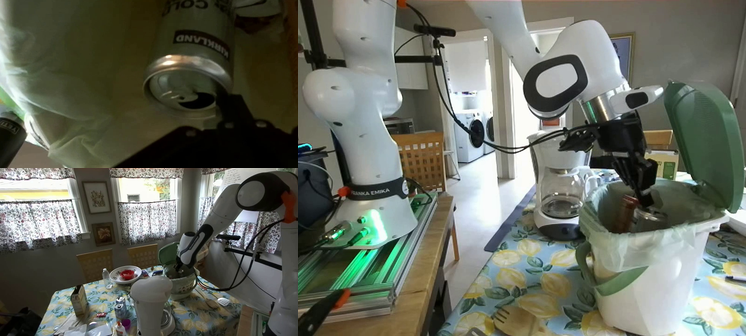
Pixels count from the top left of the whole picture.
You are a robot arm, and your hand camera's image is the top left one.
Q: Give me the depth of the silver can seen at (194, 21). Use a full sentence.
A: In camera coordinates, the silver can seen at (194, 21) has a depth of 17 centimetres.
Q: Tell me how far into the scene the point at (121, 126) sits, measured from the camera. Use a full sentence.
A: In this image, the depth of the point at (121, 126) is roughly 20 centimetres.
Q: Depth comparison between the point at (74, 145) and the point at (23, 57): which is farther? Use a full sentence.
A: Between the point at (23, 57) and the point at (74, 145), the one that lies farther from the camera is the point at (74, 145).
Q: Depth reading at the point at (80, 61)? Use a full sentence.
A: Relative to the camera, the point at (80, 61) sits at a depth of 20 centimetres.
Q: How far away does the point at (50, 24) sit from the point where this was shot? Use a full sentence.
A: From where the picture was taken, the point at (50, 24) is about 17 centimetres away.
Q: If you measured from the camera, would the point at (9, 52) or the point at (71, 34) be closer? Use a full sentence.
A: Of the point at (9, 52) and the point at (71, 34), the camera is closer to the point at (9, 52).
